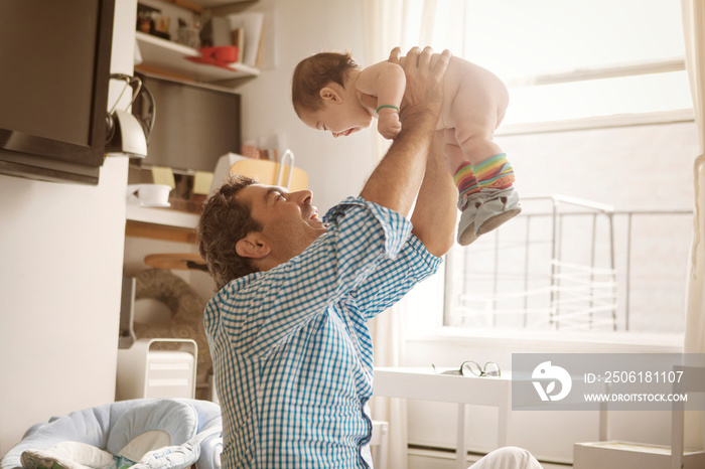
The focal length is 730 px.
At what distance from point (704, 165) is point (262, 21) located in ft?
7.95

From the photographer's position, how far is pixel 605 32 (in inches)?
126

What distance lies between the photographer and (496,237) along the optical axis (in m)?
3.56

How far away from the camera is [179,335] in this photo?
3383mm

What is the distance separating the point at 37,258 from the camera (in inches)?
89.9

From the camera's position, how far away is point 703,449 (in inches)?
103

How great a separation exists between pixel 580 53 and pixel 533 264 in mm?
986

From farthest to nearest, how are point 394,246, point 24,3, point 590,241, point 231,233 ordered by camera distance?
1. point 590,241
2. point 24,3
3. point 231,233
4. point 394,246

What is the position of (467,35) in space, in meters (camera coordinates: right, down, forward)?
(0.55, -0.95, 3.48)

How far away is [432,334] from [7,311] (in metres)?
1.91

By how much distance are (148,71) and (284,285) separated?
330 cm

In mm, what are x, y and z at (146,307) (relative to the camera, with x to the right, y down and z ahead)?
(-1075, 381, 3801)

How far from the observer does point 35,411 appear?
2.27m

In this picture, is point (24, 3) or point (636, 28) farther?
point (636, 28)

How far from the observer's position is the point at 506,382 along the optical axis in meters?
2.04

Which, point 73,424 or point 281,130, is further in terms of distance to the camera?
point 281,130

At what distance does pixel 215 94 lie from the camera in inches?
158

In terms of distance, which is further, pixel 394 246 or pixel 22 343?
pixel 22 343

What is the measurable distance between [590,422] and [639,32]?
1.66 metres

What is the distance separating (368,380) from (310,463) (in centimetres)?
18

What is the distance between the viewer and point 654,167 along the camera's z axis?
314cm

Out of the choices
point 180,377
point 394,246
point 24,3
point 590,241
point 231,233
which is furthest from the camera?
point 590,241

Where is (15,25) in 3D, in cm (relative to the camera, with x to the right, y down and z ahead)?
(-95, -59, 205)
